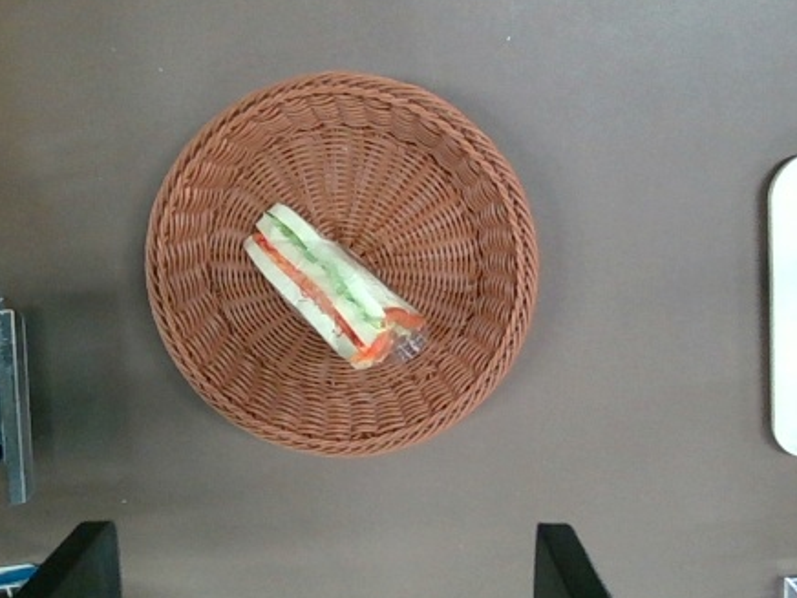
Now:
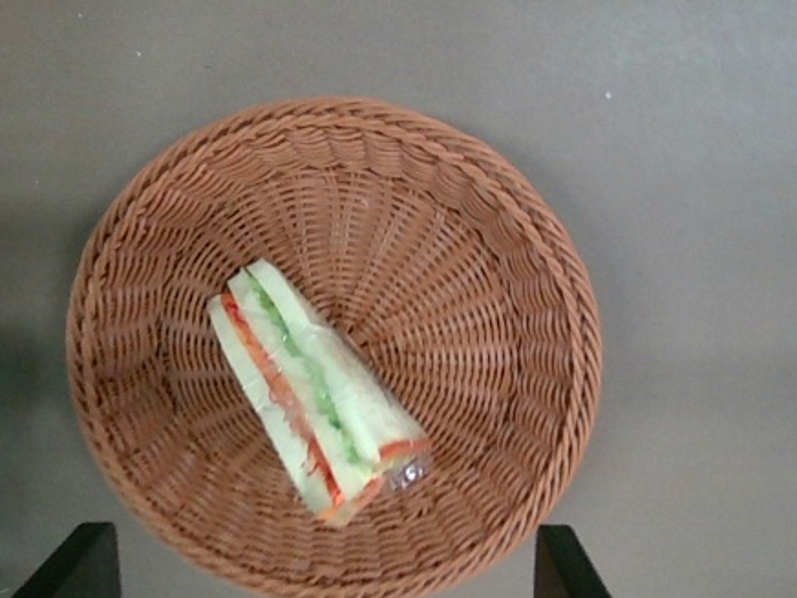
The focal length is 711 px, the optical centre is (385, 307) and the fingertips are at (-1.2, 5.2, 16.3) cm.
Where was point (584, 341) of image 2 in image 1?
[519, 218]
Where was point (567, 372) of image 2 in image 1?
[512, 244]
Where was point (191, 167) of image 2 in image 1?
[216, 143]
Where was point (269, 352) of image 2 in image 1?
[295, 264]
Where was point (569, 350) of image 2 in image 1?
[510, 227]
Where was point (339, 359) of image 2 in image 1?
[345, 259]
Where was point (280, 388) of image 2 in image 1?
[307, 286]
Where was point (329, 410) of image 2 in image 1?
[344, 291]
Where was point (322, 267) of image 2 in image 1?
[322, 202]
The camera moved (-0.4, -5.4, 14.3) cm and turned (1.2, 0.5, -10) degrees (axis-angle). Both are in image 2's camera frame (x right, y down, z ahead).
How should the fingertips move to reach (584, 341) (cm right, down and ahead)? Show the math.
Same point in image 1: (519, 218)
Lens distortion: small
Without the rotation = (519, 218) rotated by (-1.2, -0.5, 10) degrees = (524, 257)
Parallax in y = 257 - 341 = -84 px
Pixels from centre = 257 - 307 = -50 px
Depth = (focal length * move down - pixels from centre * move ahead) / parallax = (711 * (-5.4) - (-50) * 14.3) / (-84) = (-3839.4 - (-715)) / (-84) = -3124.4 / (-84) = 37.2 cm
Right of the camera = (x - centre x) * depth / focal length = (584 - 385) * 37.2 / 711 = 10.4 cm
Down from the camera = (y - centre y) * depth / focal length = (341 - 307) * 37.2 / 711 = 1.8 cm
From the fingertips = (right, down, depth) - fingertips = (10.4, 1.8, 37.2) - (-1.2, 5.2, 16.3) = (11.6, -3.4, 20.9) cm
Would the fingertips close on that exact spot? no
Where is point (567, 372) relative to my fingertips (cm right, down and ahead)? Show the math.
Same point in image 1: (512, 244)
Lens distortion: small
Without the rotation = (512, 244) rotated by (-1.2, -0.5, 10) degrees = (513, 281)
Parallax in y = 281 - 372 = -91 px
Pixels from centre = 281 - 307 = -26 px
Depth = (focal length * move down - pixels from centre * move ahead) / parallax = (711 * (-5.4) - (-26) * 14.3) / (-91) = (-3839.4 - (-371.8)) / (-91) = -3467.6 / (-91) = 38.1 cm
Right of the camera = (x - centre x) * depth / focal length = (567 - 385) * 38.1 / 711 = 9.8 cm
Down from the camera = (y - centre y) * depth / focal length = (372 - 307) * 38.1 / 711 = 3.5 cm
From the fingertips = (right, down, depth) - fingertips = (9.8, 3.5, 38.1) - (-1.2, 5.2, 16.3) = (11.0, -1.7, 21.8) cm
Would the fingertips close on that exact spot? no
